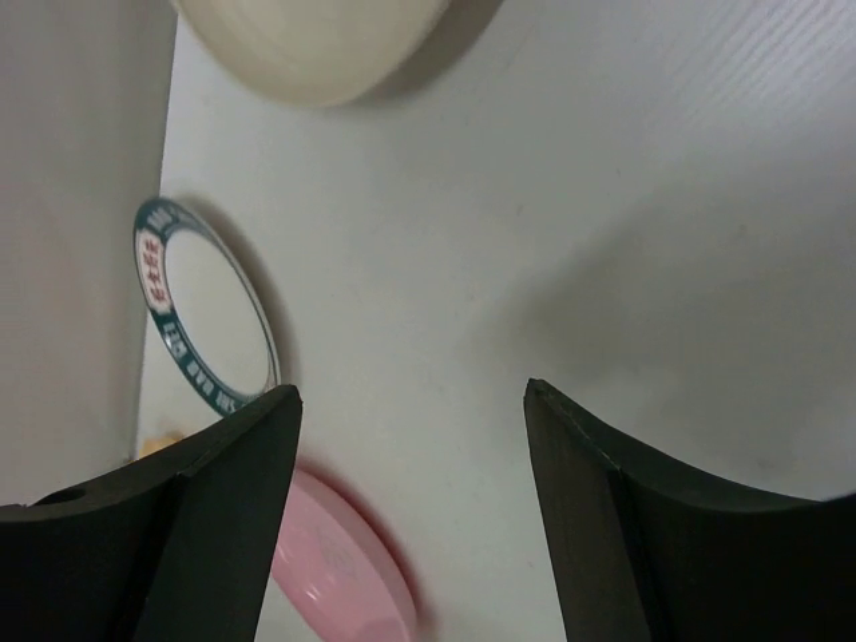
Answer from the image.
**How far ahead, along the approach direction, is the top plate @ (301, 52) from the gripper fingers? (in centimetres)**
~15.2 cm

**how far in front of the tool tip is the pink plate @ (335, 569), along the approach
(in centimetres)**
~4.4 cm

**If the jaws kept going straight ahead, would they pass within 4 cm of the top plate @ (301, 52)?**
no

**The pink plate @ (335, 569) - right of the hand or not?**
no

